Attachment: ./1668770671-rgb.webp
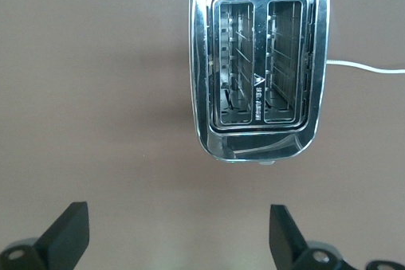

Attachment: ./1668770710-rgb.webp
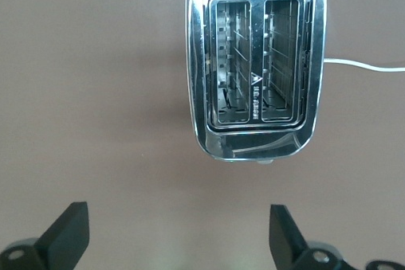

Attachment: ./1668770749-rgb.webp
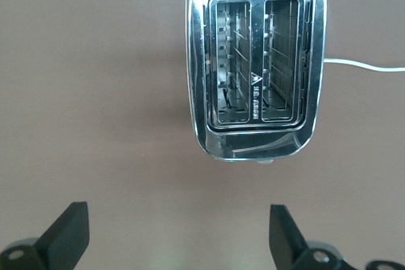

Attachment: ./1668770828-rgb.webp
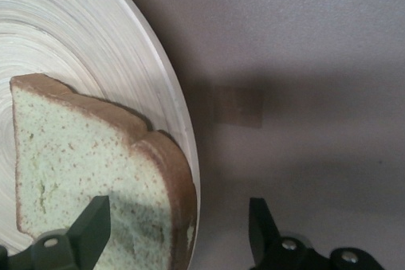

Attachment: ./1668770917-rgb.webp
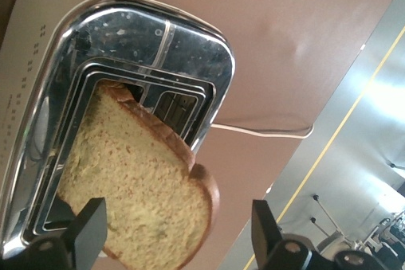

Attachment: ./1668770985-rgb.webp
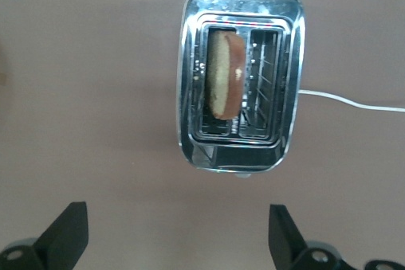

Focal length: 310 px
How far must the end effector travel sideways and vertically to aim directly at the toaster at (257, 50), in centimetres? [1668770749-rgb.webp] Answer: Right 7.5 centimetres; up 9.2 centimetres.
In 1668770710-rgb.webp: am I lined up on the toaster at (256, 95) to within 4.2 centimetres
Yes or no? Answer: No.
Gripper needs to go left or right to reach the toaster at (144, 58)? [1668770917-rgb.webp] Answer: Left.
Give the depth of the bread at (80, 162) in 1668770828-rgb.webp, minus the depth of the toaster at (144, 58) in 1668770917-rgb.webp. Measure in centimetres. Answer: -4.2 centimetres.
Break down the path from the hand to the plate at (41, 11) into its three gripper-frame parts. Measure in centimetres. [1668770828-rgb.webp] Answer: Left 8.9 centimetres; up 11.0 centimetres; forward 4.0 centimetres.
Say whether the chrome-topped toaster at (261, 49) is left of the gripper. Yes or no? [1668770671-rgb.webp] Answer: No.
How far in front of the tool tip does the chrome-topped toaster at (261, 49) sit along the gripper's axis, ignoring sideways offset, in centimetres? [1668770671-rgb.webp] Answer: 19.2 centimetres.
